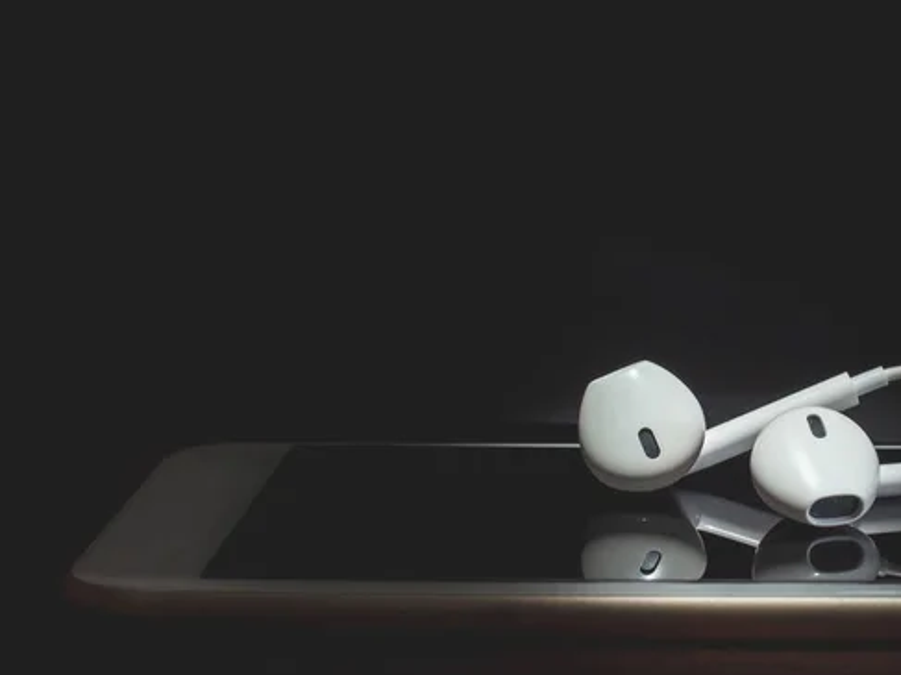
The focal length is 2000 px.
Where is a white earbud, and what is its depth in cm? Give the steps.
Pixel: (672, 424)
Endpoints: (580, 439), (857, 402)
Size in pixels = √((857 - 580)² + (439 - 402)²) = 279 px
Actual size ≈ 3.6 cm
Depth = focal length × actual size / size in pixels = 2000 × 3.6 / 279 = 25.8 cm
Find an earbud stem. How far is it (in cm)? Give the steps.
Pixel: (766, 415)
Endpoints: (691, 468), (851, 381)
Size in pixels = √((851 - 691)² + (468 - 381)²) = 182 px
Actual size ≈ 2.5 cm
Depth = focal length × actual size / size in pixels = 2000 × 2.5 / 182 = 27.5 cm
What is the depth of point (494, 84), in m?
0.28
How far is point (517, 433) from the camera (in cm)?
28.9
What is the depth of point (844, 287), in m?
0.28
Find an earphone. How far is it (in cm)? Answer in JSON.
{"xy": [855, 478], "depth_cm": 25.7}
